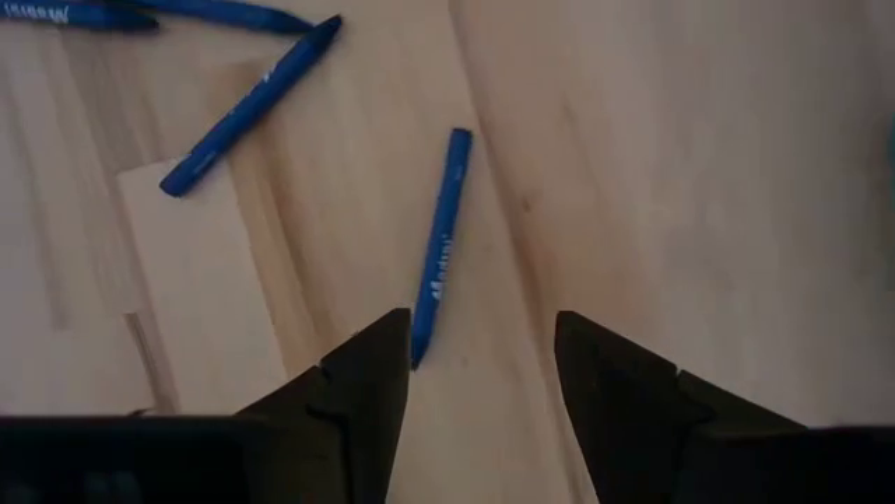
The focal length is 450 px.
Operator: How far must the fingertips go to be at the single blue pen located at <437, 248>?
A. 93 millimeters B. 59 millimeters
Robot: B. 59 millimeters
